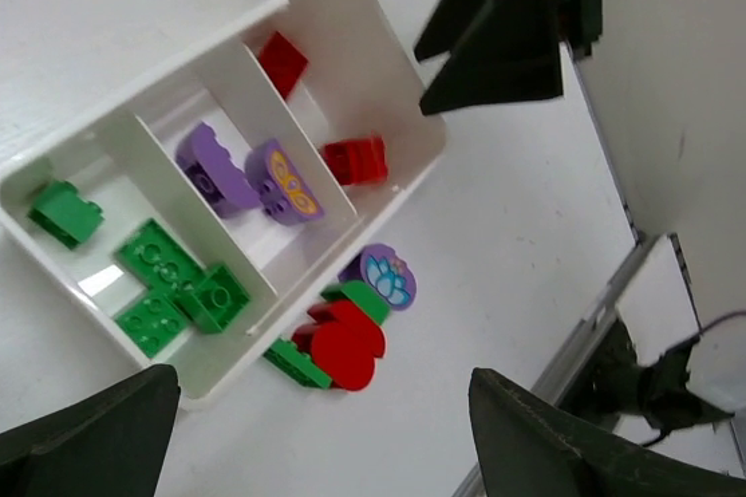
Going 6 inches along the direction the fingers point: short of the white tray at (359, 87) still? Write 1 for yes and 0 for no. 1
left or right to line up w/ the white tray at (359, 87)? right
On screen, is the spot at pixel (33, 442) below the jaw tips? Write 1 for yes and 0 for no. 1
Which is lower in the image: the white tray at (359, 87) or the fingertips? the fingertips
